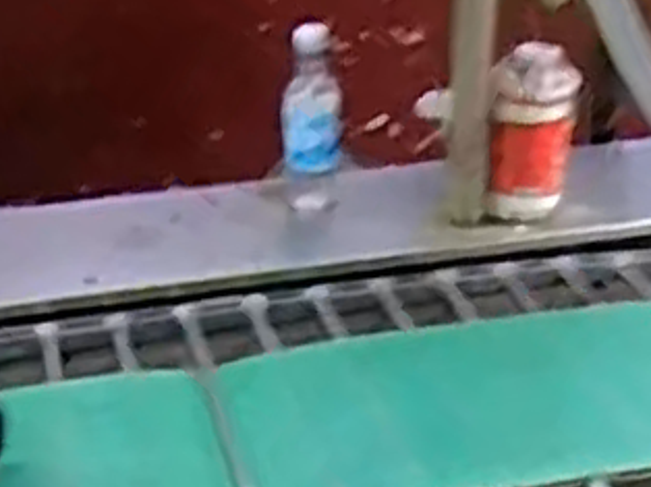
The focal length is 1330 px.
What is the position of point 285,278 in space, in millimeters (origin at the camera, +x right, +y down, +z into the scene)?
(-46, 40, 1509)

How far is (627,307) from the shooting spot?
1.534 meters

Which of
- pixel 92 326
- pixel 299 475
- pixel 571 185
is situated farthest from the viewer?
pixel 571 185

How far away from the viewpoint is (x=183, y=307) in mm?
1470

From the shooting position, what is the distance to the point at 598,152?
1.639 m

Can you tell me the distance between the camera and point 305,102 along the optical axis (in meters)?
1.585

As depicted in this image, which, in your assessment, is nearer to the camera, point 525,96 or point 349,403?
point 349,403

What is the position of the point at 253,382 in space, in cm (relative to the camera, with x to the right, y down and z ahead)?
(-6.9, 13.5, 129.0)

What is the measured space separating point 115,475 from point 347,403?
0.777ft

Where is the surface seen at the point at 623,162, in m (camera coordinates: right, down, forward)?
(0.369, -0.100, 1.637)

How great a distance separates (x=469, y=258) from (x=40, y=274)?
19.68 inches

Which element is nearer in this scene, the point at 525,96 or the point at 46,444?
the point at 46,444

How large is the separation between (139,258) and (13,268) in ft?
0.481

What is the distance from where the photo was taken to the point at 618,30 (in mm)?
336

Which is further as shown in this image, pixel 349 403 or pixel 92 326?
pixel 92 326

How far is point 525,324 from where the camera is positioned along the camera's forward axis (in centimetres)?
146.6

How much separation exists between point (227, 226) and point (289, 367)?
0.345 m

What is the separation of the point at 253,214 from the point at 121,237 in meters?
0.162

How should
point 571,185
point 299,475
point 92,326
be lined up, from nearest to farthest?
point 299,475
point 92,326
point 571,185

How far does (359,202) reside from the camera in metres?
1.602

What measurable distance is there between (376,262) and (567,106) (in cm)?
29.2

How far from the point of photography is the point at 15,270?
61.31 inches

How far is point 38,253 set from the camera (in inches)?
61.89
